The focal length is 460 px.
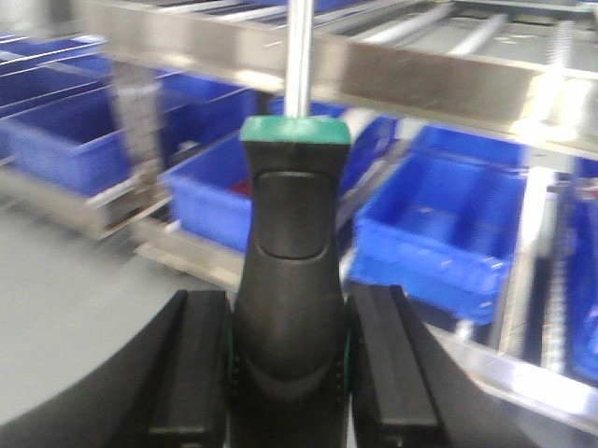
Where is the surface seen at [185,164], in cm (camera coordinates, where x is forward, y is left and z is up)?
(121.9, 27.3, 10.7)

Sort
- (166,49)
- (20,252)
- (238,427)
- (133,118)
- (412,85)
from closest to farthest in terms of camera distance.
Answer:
(238,427), (412,85), (166,49), (133,118), (20,252)

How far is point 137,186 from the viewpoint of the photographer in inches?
54.20

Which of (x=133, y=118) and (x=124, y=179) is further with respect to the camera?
(x=124, y=179)

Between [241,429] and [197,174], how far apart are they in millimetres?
1153

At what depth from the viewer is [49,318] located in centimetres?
121.5

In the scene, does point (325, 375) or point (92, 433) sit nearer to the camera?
point (92, 433)

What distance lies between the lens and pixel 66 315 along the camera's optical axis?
1219mm

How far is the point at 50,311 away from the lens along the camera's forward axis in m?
1.23

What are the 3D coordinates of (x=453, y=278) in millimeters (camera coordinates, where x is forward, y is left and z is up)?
(973, -345, -154)

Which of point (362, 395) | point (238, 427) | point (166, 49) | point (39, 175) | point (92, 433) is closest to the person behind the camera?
point (92, 433)

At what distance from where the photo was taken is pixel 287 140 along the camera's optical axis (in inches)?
4.08

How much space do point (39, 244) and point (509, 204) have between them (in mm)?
1358

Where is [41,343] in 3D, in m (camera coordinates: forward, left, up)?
(1.157, 0.615, -0.343)

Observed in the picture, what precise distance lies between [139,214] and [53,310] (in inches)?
13.40

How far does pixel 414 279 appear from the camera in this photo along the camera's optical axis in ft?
3.37

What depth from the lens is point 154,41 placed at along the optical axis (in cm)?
91.0

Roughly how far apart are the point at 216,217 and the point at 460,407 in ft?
3.71

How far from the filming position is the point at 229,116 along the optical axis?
1.59 meters

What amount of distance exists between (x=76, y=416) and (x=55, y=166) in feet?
5.18

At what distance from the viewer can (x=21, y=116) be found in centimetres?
153.2

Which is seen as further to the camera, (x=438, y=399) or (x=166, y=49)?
(x=166, y=49)

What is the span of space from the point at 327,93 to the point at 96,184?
3.012 feet
